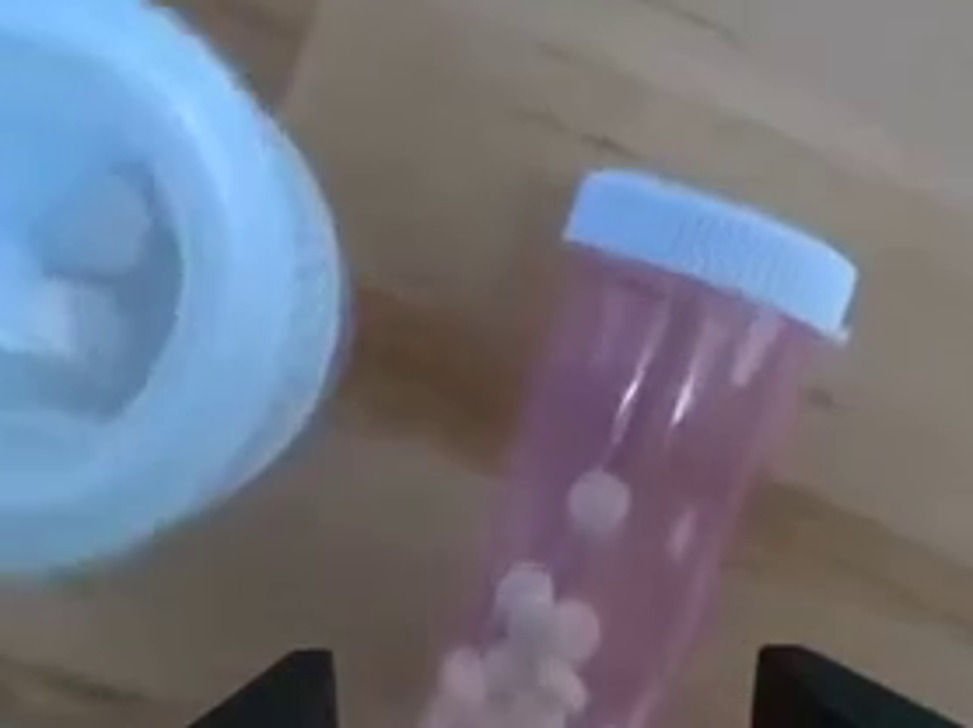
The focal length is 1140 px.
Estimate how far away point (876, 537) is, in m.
0.126
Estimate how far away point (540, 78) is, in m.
0.117
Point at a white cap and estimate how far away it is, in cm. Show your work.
Position in the image: (656, 222)
Endpoints: (580, 194), (852, 295)
Size in pixels = √((852 - 580)² + (295 - 194)²) = 290 px
True size ≈ 2.9 cm
Distance from the camera = focal length · true size / size in pixels = 1140 · 2.9 / 290 = 11.4 cm
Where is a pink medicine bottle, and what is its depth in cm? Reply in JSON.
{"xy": [708, 292], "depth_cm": 12.1}
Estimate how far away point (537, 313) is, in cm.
12.0
